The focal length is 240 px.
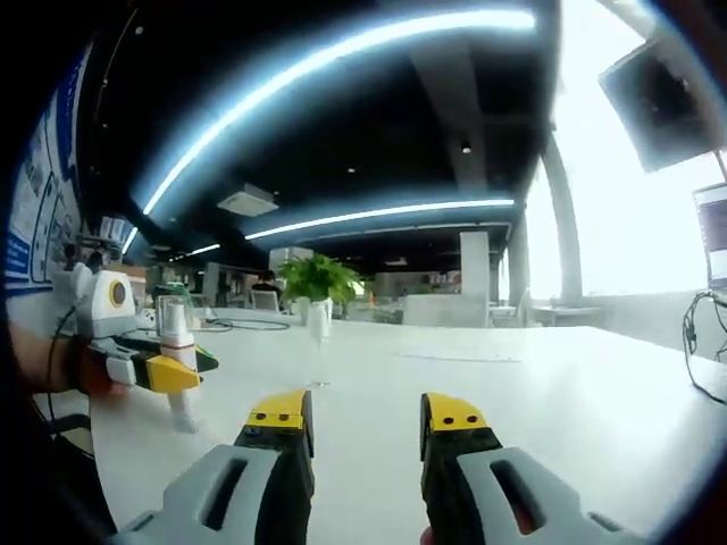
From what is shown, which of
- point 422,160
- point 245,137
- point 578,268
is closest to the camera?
point 578,268

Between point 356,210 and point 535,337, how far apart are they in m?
3.99

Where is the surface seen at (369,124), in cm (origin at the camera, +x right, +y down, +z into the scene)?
(-5.0, -173.8, 229.0)

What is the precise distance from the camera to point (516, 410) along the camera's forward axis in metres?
0.21

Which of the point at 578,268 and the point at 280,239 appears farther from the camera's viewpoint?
the point at 280,239

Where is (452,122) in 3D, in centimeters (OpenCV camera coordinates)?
(86.0, -173.7, 213.8)

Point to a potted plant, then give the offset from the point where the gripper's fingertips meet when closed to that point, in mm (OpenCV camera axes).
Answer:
(318, 275), offset (-230, -74, 807)

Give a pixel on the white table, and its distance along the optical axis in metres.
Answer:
(511, 399), 0.248 metres

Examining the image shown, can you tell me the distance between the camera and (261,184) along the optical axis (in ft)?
10.99

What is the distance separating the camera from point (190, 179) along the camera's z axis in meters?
2.83

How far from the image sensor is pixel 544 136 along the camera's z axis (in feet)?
6.39

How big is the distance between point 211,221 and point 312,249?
245.7 centimetres

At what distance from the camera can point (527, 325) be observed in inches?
83.46

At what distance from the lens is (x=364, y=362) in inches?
18.40

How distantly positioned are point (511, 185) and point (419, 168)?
1.57 meters

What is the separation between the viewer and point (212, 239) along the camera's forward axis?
4.81m

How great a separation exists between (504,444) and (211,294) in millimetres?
5919

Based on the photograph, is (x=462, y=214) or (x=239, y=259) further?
(x=239, y=259)

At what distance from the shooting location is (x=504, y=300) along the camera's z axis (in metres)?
4.74
